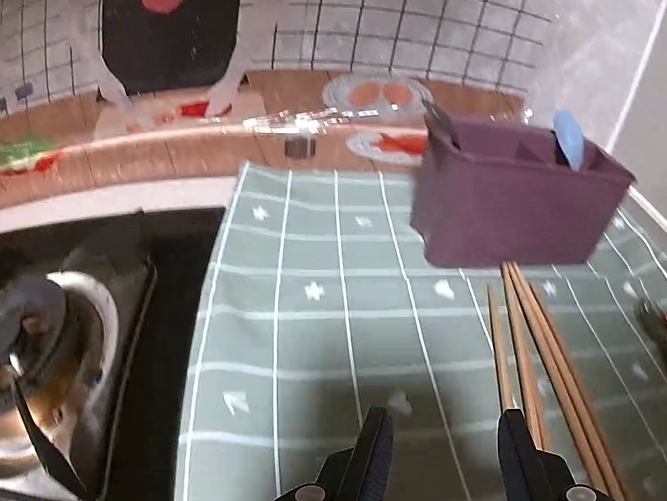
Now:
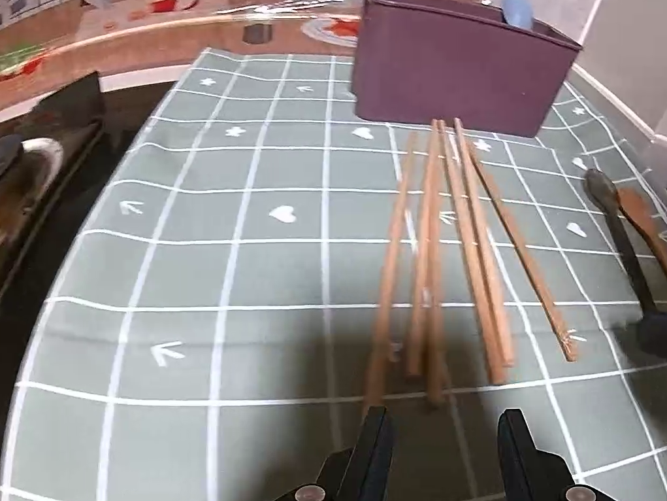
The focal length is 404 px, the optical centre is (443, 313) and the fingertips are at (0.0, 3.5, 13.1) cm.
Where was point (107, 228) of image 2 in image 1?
[215, 434]
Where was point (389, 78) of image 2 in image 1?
[463, 229]
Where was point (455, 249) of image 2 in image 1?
[558, 423]
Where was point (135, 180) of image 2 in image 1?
[224, 365]
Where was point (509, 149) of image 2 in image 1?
[572, 288]
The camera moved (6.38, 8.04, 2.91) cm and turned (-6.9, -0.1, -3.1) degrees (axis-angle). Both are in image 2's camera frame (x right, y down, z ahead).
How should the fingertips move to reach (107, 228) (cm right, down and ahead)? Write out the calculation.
In image 1: (215, 434)
Lens distortion: too large to triangulate
Depth ≈ 16.4 cm
Right of the camera ≈ -18.8 cm
Down from the camera ≈ -4.8 cm
From the fingertips = (right, down, depth) - fingertips = (-18.8, -4.8, 16.4) - (0.0, 3.5, 13.1) = (-18.8, -8.3, 3.3) cm
Would the fingertips close on that exact spot? no
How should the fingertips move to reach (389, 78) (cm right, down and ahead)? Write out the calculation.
In image 1: (463, 229)
Lens distortion: too large to triangulate
Depth ≈ 27.6 cm
Right of the camera ≈ -4.2 cm
Down from the camera ≈ -18.4 cm
From the fingertips = (right, down, depth) - fingertips = (-4.2, -18.4, 27.6) - (0.0, 3.5, 13.1) = (-4.2, -21.9, 14.5) cm
Would the fingertips close on that exact spot? no
